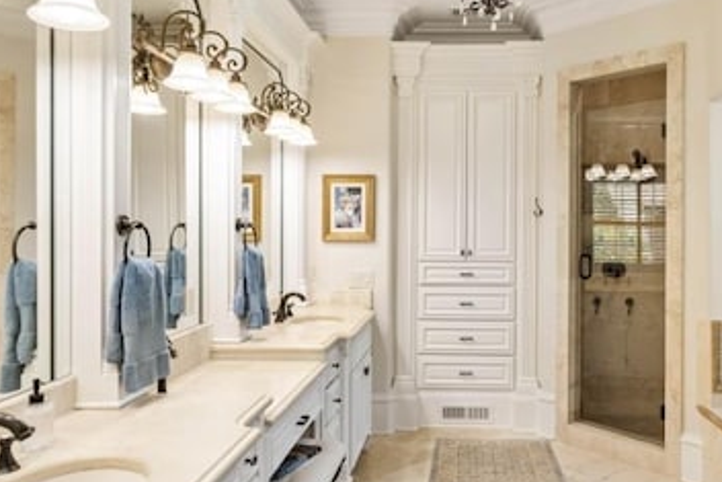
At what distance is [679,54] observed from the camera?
3238 millimetres

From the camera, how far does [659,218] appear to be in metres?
3.75

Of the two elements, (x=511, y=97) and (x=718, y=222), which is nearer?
(x=718, y=222)

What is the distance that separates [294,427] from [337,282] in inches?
73.9

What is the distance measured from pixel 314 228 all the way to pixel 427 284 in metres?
0.87

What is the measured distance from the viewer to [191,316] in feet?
9.08

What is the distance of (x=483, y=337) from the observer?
423cm

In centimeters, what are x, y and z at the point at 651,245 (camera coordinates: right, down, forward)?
(190, 3, 378)

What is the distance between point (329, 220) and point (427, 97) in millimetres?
1104

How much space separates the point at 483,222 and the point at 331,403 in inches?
70.5

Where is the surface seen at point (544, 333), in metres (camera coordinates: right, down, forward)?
(1.26, 0.63, 4.07)

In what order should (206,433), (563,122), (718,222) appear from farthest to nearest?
(563,122) > (718,222) > (206,433)

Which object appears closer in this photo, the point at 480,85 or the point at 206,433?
the point at 206,433

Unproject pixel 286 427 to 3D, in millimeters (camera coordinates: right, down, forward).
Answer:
(-260, 681, 2330)

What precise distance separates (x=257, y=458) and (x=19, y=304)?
80 centimetres

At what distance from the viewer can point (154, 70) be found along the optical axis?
2.48 m

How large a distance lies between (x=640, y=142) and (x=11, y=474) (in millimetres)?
3638

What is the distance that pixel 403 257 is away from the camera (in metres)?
4.29

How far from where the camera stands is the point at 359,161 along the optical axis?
4230 millimetres

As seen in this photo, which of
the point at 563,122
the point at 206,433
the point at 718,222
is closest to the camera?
the point at 206,433

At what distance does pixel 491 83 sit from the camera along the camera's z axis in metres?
4.19

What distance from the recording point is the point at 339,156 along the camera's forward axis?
425 centimetres
